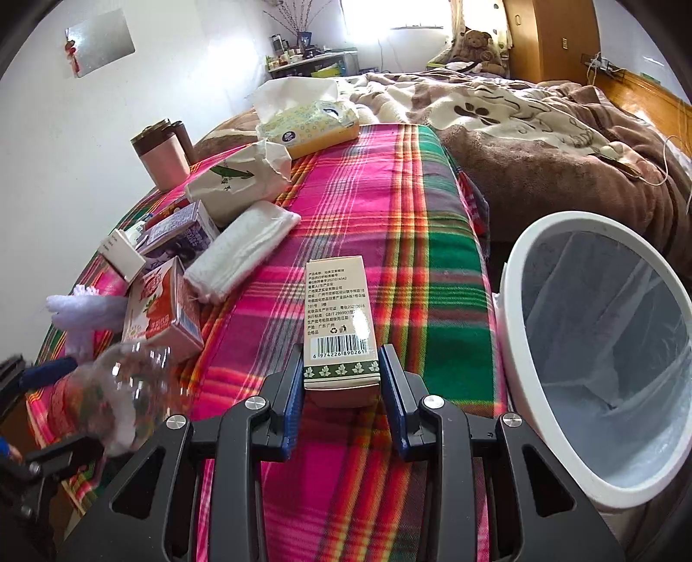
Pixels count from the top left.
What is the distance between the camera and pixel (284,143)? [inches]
11.7 in.
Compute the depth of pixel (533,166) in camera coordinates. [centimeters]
35.9 cm.
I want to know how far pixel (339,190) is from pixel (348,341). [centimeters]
17.7 cm.
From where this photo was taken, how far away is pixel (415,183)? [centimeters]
22.6 cm.
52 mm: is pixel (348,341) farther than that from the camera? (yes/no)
Yes.
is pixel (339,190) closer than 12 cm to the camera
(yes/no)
No.
